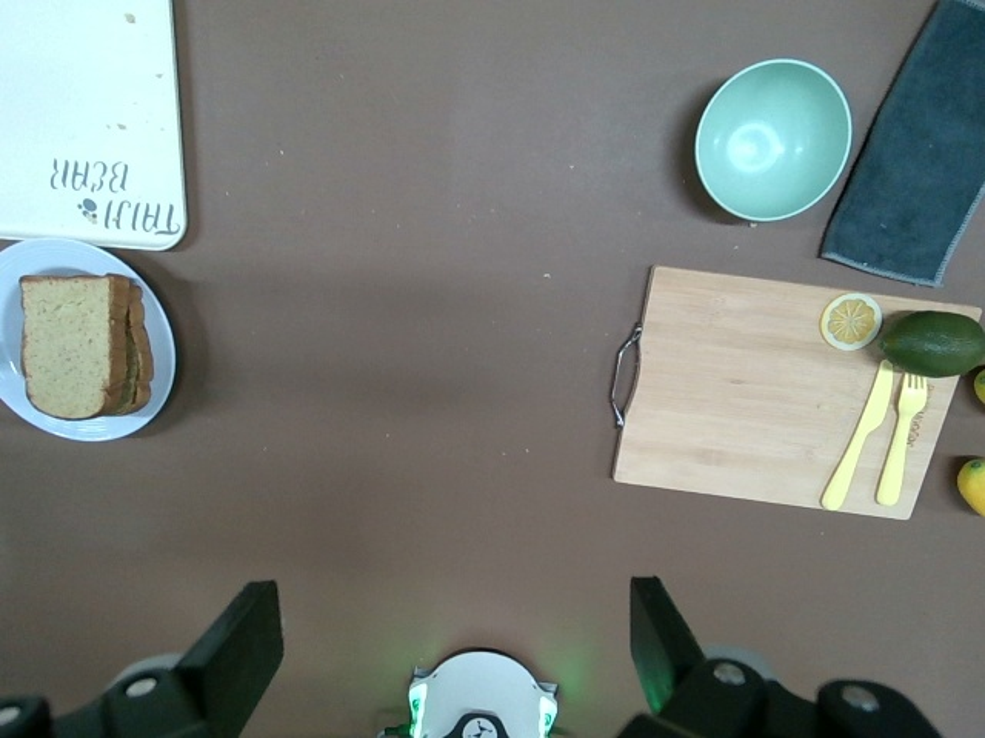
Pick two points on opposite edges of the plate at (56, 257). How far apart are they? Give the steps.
Physical span ≈ 21.8 cm
Edges: (87, 245), (87, 440)
Apparent span = 440 - 245 = 195 px
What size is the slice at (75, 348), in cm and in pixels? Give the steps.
Physical span ≈ 14.0 cm
Edges: (75, 277), (75, 418)
Apparent span = 418 - 277 = 141 px
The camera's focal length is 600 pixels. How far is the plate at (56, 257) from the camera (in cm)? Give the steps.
Depth = focal length · physical span / apparent span = 600 · 21.8 / 195 = 67.1 cm
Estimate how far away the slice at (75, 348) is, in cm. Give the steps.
Depth = focal length · physical span / apparent span = 600 · 14.0 / 141 = 59.6 cm
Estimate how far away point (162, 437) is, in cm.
68.9
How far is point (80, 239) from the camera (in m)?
0.63
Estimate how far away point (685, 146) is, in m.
0.57
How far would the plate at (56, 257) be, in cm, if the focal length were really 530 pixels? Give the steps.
Depth = focal length · physical span / apparent span = 530 · 21.8 / 195 = 59.3 cm
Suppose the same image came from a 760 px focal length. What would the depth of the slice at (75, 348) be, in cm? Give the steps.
Depth = focal length · physical span / apparent span = 760 · 14.0 / 141 = 75.5 cm
